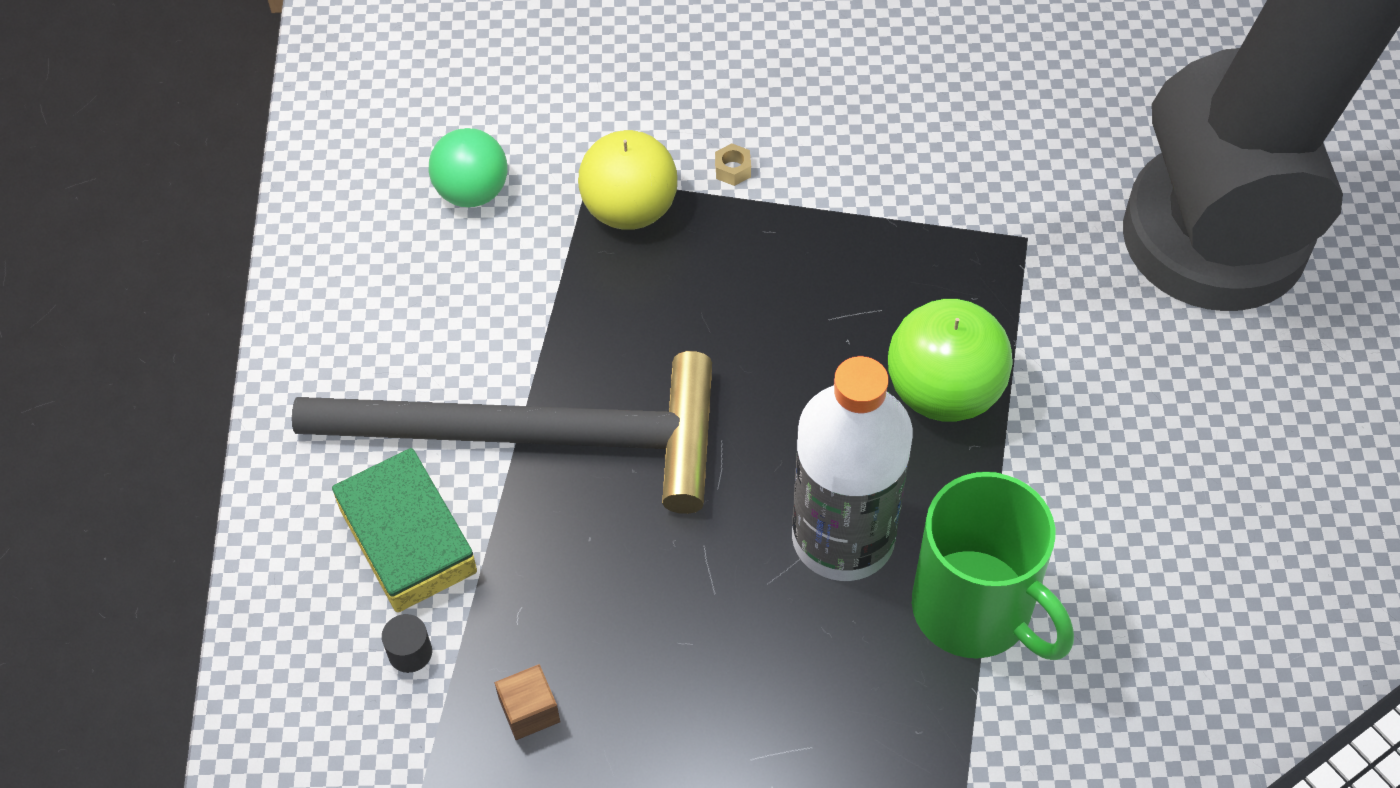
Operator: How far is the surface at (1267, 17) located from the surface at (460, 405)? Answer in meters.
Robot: 0.569 metres
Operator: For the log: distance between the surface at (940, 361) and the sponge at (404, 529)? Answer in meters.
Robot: 0.359 metres
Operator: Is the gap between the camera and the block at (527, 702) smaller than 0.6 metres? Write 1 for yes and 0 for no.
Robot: 0
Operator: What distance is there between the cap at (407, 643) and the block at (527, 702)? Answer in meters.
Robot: 0.086 metres
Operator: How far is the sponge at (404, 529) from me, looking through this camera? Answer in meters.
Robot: 1.180 metres
